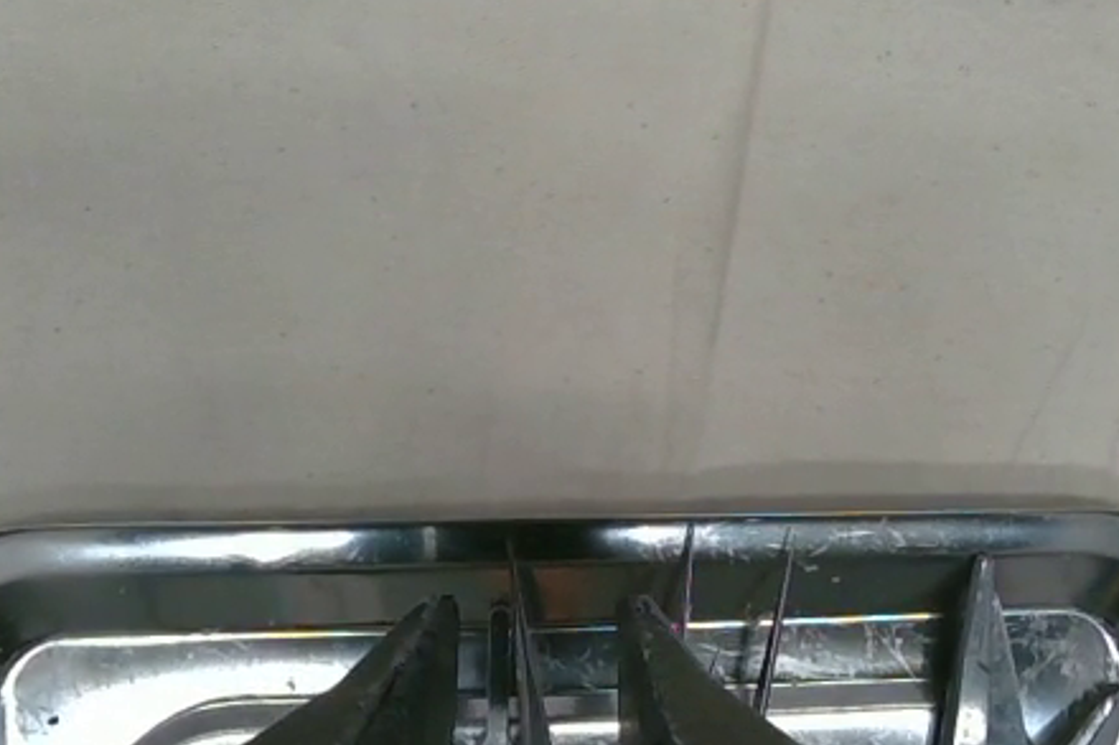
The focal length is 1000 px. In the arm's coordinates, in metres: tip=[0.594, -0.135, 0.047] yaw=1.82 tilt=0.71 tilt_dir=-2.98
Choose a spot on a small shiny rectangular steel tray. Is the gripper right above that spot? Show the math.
Small shiny rectangular steel tray: pixel (26, 682)
Spot straight below the gripper: (534, 571)
Offset right in the picture ~ -0.085 m
Offset up in the picture ~ -0.018 m
Picture right, in the arm's axes = (cos(yaw), sin(yaw)) = (cos(1.82), sin(1.82)) = (-0.247, 0.969)
Picture up, in the arm's axes = (-sin(yaw), cos(yaw)) = (-0.969, -0.247)
Move = offset right * picture right + offset up * picture up = -0.085 * (-0.247, 0.969) + (-0.018) * (-0.969, -0.247) = (0.038, -0.078) m
New position = tip + move = (0.594, -0.135) + (0.038, -0.078) = (0.632, -0.213) m
Length of the move = sqrt(0.038**2 + (-0.078)**2) = 0.087 m
Lined up (within 0.02 m)? 0.087 >= 0.02, so no
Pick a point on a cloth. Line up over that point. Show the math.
Cloth: pixel (225, 169)
Spot straight below the gripper: (534, 571)
Offset right in the picture ~ -0.049 m
Offset up in the picture ~ 0.066 m
Picture right, in the arm's axes = (cos(yaw), sin(yaw)) = (cos(1.82), sin(1.82)) = (-0.247, 0.969)
Picture up, in the arm's axes = (-sin(yaw), cos(yaw)) = (-0.969, -0.247)
Move = offset right * picture right + offset up * picture up = -0.049 * (-0.247, 0.969) + 0.066 * (-0.969, -0.247) = (-0.052, -0.064) m
New position = tip + move = (0.594, -0.135) + (-0.052, -0.064) = (0.542, -0.199) m
Length of the move = sqrt((-0.052)**2 + (-0.064)**2) = 0.082 m
Lined up before moving (within 0.02 m)? 0.082 >= 0.02, so no
